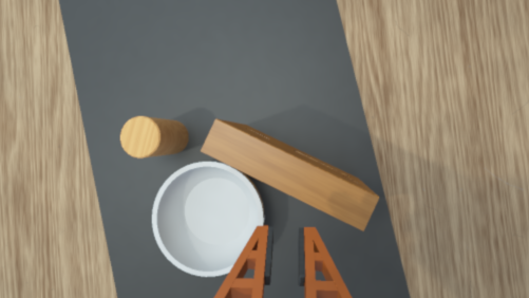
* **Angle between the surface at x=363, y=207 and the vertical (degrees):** 90
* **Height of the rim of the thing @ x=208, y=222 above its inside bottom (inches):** 1.0
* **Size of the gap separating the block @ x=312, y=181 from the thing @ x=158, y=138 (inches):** 1.6
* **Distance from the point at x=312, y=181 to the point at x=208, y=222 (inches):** 5.0
